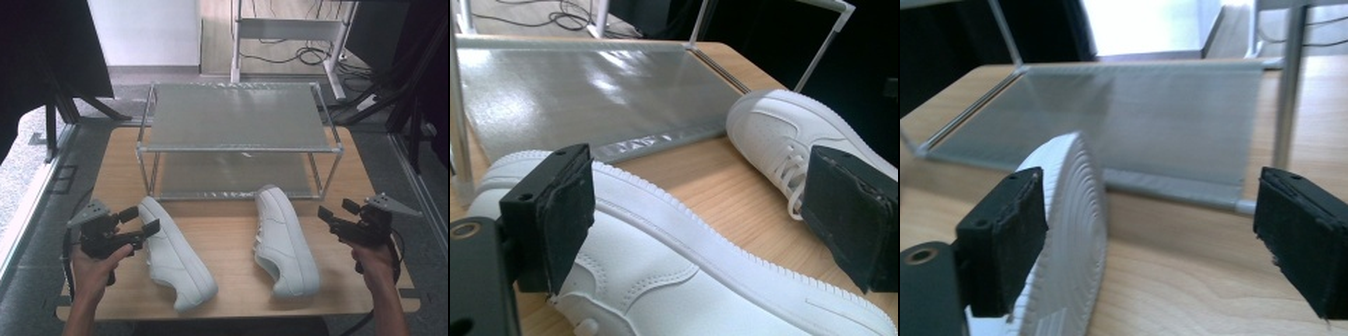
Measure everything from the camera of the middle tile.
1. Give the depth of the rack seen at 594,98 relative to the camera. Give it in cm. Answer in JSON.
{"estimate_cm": 40.0}
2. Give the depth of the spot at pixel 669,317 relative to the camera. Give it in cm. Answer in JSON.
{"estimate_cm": 16.0}
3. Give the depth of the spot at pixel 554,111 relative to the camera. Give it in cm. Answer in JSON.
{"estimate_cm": 35.6}
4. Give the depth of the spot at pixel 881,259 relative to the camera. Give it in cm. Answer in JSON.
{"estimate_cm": 7.2}
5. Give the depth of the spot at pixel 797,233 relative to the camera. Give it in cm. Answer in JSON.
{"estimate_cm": 34.3}
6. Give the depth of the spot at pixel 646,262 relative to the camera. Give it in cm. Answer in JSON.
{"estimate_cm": 16.5}
